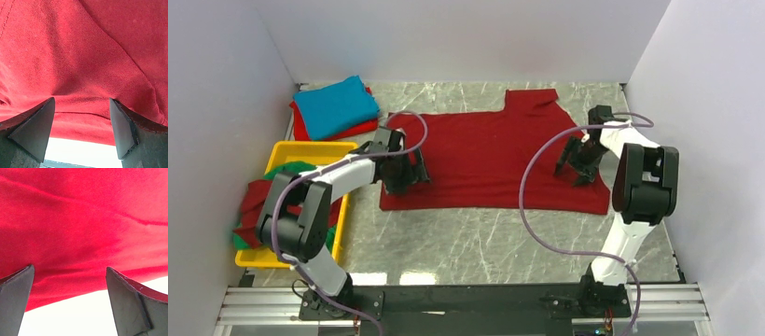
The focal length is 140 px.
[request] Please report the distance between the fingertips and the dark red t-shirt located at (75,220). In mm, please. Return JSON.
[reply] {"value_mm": 52}
